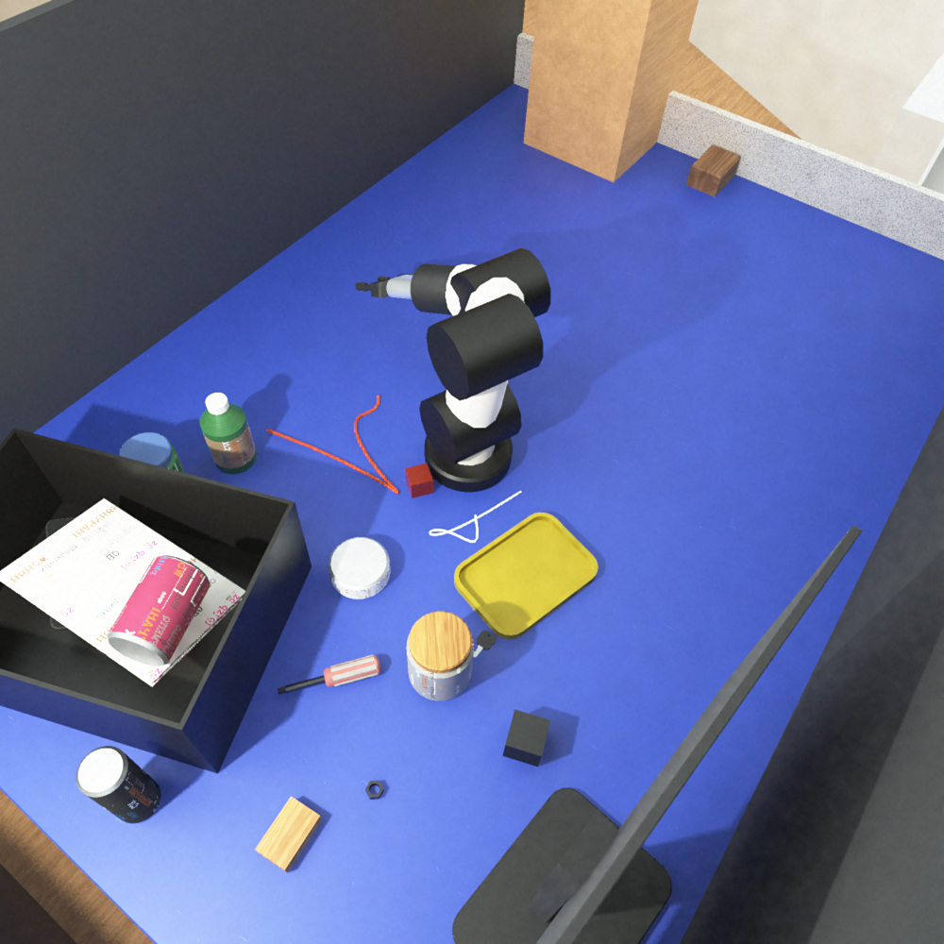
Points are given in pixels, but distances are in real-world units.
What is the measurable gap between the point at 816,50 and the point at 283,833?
10.564ft

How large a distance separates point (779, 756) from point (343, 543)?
628 mm

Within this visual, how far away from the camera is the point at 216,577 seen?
1.03 m

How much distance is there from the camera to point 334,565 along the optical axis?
43.48 inches

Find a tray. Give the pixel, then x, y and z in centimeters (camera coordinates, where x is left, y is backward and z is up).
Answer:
[525,575], at (-7.7, -114.3, -14.9)

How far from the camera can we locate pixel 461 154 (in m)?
1.75

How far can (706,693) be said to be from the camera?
105.4 centimetres

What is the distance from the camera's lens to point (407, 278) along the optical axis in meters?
1.27

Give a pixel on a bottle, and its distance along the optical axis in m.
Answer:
(227, 435), 1.156 m

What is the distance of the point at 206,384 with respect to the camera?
133.4cm

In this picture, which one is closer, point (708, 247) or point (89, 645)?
point (89, 645)

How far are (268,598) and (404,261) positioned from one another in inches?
31.18

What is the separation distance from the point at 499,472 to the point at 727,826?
0.56 meters

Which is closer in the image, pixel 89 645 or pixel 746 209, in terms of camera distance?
pixel 89 645

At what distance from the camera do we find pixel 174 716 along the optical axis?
3.304 ft

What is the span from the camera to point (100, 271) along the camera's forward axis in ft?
3.98

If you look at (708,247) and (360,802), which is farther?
(708,247)

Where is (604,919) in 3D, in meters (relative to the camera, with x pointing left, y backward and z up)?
(-0.148, -0.887, -0.501)

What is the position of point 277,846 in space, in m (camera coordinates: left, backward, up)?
(0.223, -0.908, -0.428)
